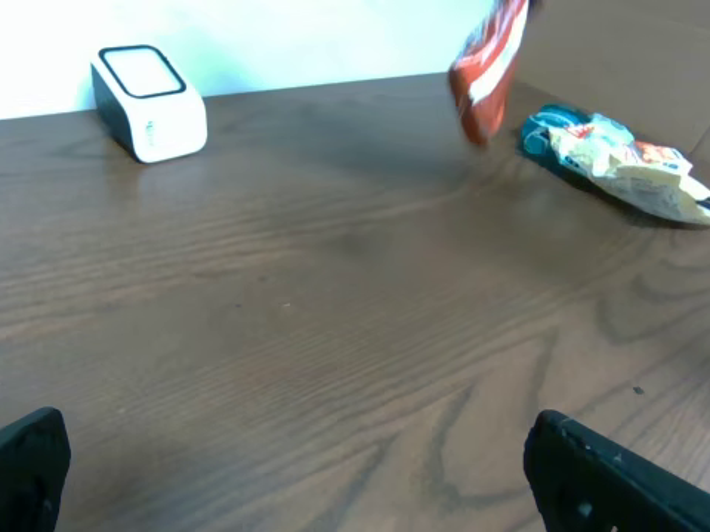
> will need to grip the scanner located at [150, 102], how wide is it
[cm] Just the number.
11.5
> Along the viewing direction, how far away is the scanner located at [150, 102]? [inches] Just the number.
19.2
